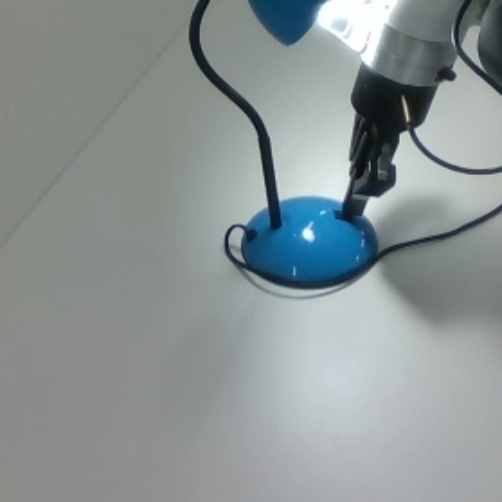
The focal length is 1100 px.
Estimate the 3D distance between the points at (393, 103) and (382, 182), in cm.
7.6
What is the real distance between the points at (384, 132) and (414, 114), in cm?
3.2
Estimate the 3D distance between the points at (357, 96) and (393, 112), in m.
0.04
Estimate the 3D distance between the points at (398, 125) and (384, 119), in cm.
1.5
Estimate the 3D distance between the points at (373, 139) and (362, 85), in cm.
5.5
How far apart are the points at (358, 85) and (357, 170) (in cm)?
9.3
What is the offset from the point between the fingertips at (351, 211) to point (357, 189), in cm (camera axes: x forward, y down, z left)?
-6.2, -2.2, 0.2
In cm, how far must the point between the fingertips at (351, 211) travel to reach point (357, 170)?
6.7
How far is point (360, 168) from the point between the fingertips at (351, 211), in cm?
7.0
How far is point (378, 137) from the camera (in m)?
1.02
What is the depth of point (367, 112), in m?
1.01
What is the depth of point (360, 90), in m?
1.01
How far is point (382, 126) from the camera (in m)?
1.01
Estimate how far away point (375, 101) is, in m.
1.00
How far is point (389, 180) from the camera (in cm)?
101.8
